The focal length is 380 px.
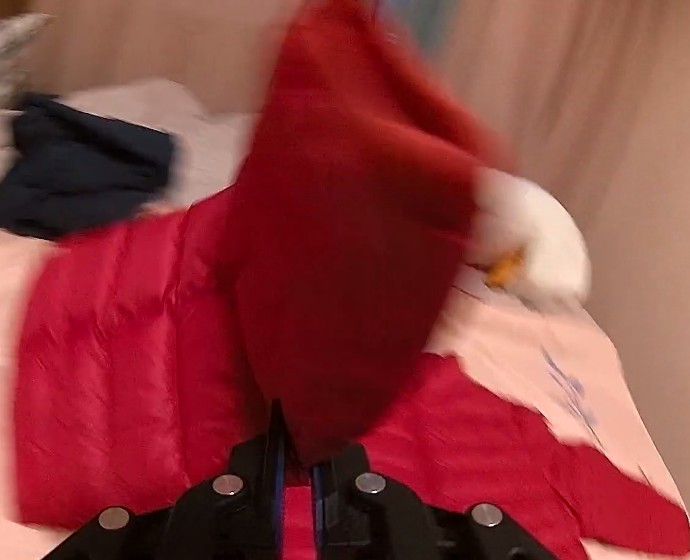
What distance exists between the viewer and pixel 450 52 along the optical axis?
45.22 inches

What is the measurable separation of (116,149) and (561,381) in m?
0.894

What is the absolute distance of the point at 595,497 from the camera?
1.109ft

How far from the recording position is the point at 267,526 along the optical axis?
0.203 feet

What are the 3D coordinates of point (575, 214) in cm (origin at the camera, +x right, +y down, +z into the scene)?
(105.0, -31.5, 146.4)

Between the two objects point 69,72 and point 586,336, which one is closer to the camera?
point 586,336

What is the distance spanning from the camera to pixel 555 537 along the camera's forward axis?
0.909 ft

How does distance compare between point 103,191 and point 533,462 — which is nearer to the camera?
point 533,462

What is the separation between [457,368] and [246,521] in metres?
0.455

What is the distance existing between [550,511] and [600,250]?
1.333 m

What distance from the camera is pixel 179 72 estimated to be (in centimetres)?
110.1

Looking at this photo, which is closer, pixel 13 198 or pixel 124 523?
pixel 124 523

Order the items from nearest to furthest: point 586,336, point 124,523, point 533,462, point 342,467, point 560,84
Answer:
1. point 124,523
2. point 342,467
3. point 533,462
4. point 586,336
5. point 560,84

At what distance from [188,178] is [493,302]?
67.1 cm

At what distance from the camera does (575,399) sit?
58.9cm

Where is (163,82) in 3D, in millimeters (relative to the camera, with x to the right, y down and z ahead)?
(-611, -720, 1090)

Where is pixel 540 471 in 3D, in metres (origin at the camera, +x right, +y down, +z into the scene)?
(0.236, 0.213, 0.355)

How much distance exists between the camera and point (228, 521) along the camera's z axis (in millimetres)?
62

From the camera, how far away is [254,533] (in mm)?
60

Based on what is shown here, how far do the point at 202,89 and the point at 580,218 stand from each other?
1.607 meters

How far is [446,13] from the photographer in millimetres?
1064

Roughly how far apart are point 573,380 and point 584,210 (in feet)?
3.583

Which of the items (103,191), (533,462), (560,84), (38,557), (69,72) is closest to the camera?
(38,557)
